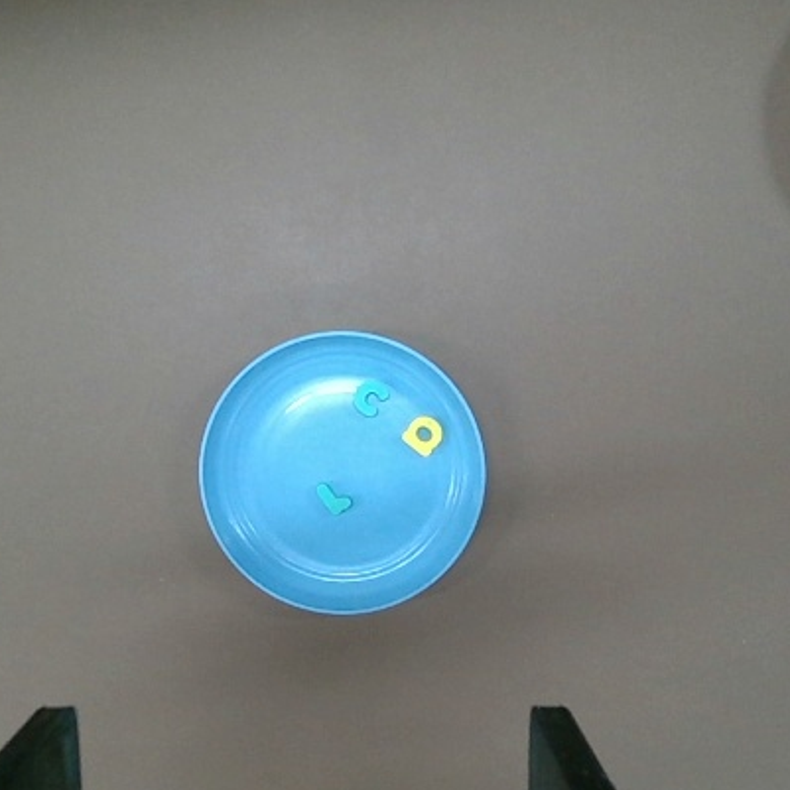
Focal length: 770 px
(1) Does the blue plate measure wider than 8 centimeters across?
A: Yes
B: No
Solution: A
